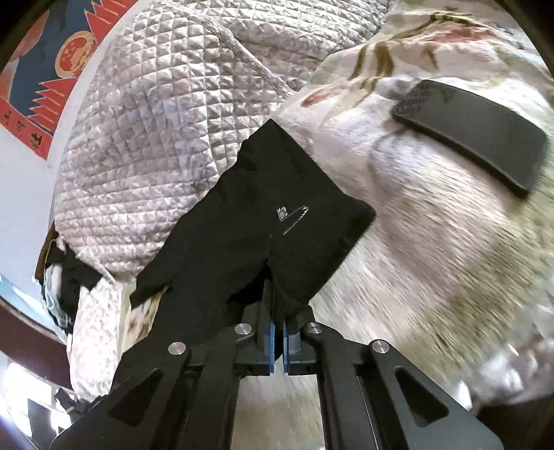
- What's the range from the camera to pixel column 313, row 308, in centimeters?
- 15.5 centimeters
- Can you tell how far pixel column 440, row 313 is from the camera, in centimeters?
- 9.3 centimeters
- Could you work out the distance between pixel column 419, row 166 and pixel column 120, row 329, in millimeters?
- 747 millimeters
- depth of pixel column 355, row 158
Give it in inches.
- 7.4 inches
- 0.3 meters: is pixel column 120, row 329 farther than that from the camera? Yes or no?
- yes
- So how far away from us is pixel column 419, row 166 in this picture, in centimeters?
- 12.9 centimeters
